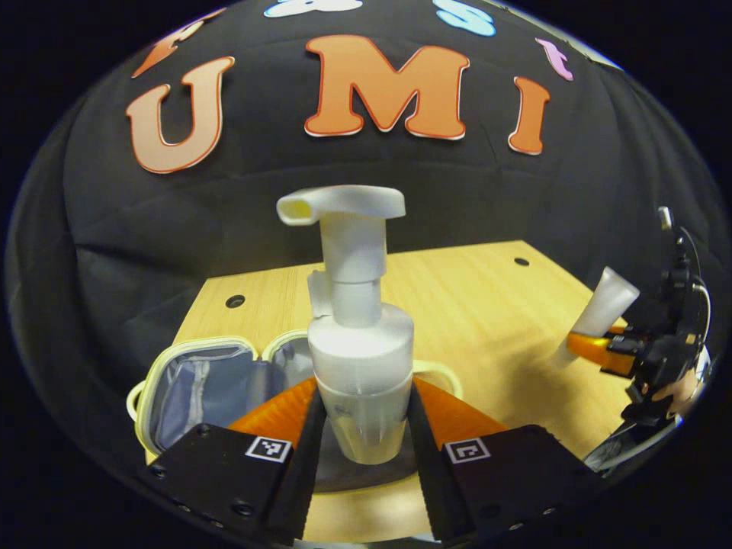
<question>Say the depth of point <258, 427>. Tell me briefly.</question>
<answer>7.6 centimeters, roughly.</answer>
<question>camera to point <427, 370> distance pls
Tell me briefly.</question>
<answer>Looks like 35.9 centimeters.</answer>
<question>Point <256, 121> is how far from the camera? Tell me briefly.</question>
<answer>Its depth is about 38.2 centimeters.</answer>
